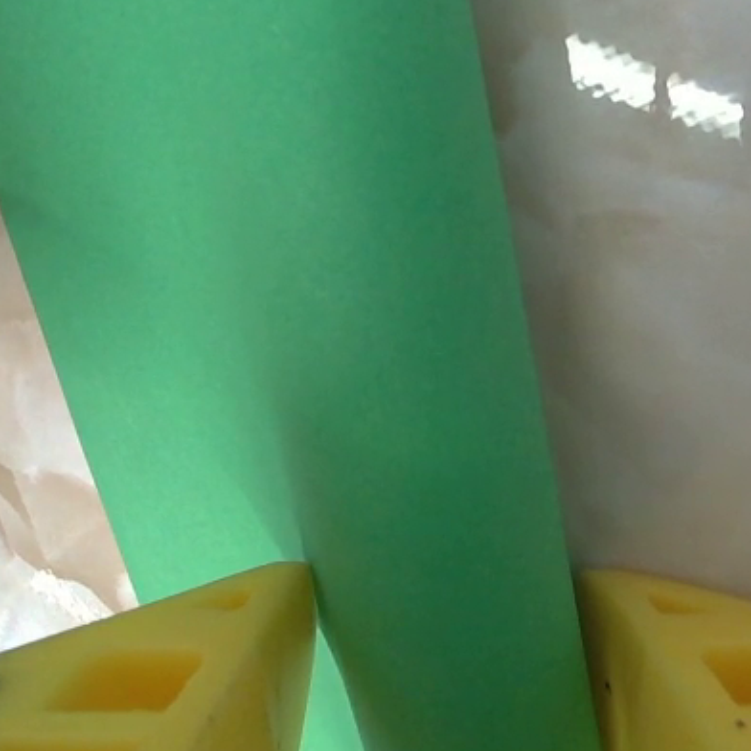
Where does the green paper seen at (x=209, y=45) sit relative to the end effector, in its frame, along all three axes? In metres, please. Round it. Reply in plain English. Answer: 0.02 metres to the left, 0.06 metres up and 0.01 metres forward in the hand's frame.
